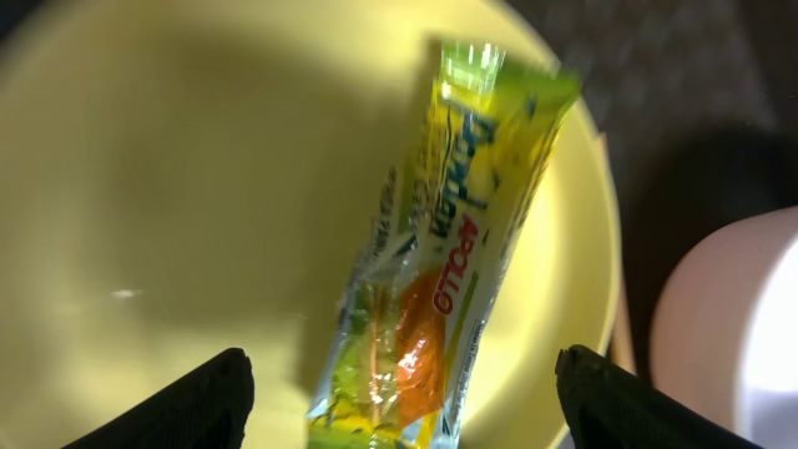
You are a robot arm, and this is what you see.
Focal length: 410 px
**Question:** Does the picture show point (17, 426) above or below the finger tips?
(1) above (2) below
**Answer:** (2) below

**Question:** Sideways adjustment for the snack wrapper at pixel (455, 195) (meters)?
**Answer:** Right 0.017 m

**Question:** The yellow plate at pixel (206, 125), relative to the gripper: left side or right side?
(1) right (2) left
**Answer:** (2) left

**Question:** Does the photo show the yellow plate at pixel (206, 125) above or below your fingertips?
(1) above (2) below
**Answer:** (1) above

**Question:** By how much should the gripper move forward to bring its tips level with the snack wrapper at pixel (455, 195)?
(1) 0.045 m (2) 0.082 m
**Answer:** (1) 0.045 m

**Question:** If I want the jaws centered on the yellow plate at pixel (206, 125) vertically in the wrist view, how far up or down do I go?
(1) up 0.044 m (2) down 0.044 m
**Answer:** (1) up 0.044 m

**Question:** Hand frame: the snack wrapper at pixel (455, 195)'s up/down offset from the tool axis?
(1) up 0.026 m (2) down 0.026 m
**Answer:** (1) up 0.026 m

